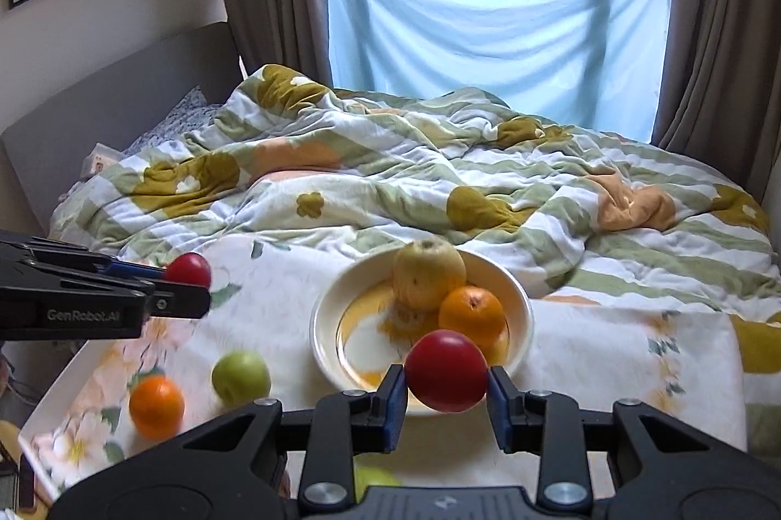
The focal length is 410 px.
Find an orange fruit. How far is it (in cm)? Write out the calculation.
Pixel: (470, 311)
Edges: (444, 299), (503, 328)
Apparent span = √((503 − 444)² + (328 − 299)²) = 66 px
True span ≈ 5.6 cm
Depth = focal length × true span / apparent span = 410 × 5.6 / 66 = 34.8 cm
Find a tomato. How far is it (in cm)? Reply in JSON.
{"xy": [445, 370], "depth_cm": 13.2}
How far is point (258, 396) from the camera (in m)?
0.302
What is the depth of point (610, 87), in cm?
126.5
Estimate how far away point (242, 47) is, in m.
1.361
